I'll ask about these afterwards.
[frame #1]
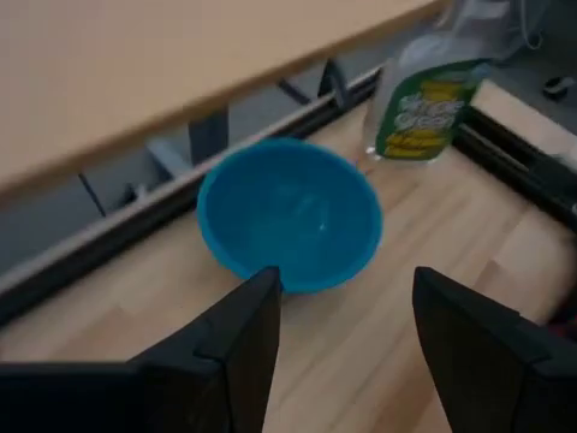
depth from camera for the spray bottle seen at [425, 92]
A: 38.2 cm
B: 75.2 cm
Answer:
A
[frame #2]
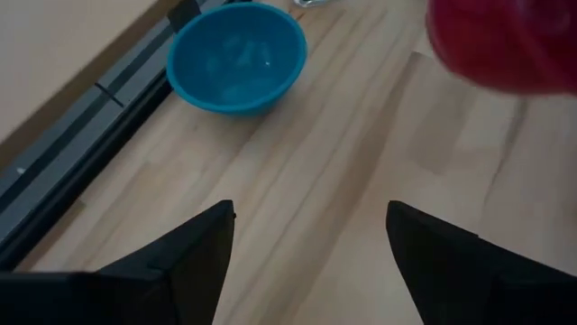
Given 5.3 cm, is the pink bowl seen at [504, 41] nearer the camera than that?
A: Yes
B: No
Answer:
B
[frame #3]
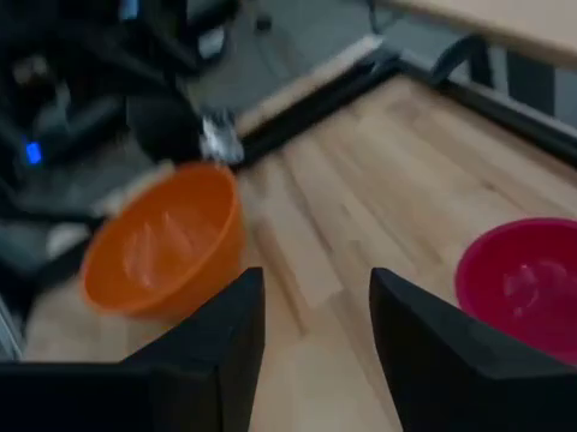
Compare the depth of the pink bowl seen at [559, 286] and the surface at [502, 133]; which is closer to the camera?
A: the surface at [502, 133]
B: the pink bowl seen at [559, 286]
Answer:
B
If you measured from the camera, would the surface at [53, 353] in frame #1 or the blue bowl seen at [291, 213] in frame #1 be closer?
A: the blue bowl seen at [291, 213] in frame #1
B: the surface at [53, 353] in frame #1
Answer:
B
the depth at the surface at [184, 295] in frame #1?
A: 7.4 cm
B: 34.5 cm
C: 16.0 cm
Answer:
B
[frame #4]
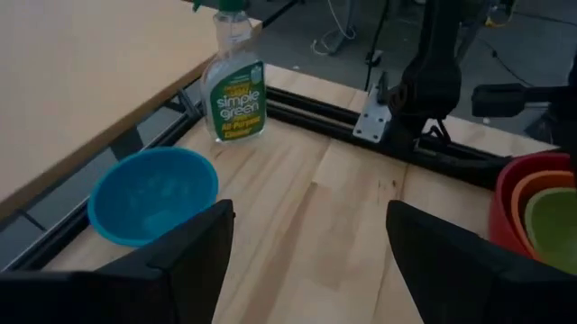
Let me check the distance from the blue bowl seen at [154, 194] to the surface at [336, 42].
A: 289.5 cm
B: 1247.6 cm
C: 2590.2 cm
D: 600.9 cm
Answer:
A
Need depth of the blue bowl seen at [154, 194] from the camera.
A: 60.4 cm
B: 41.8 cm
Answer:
B
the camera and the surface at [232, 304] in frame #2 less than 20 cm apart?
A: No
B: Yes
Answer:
A
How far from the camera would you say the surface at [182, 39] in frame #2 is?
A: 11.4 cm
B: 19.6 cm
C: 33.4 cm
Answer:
C
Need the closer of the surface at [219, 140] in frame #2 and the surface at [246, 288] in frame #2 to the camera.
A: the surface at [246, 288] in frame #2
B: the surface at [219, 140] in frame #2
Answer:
A
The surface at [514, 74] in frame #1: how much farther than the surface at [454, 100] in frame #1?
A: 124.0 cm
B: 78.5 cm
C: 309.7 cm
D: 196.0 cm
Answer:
D
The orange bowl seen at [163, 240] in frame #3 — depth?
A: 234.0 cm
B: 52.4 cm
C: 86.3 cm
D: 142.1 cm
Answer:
B
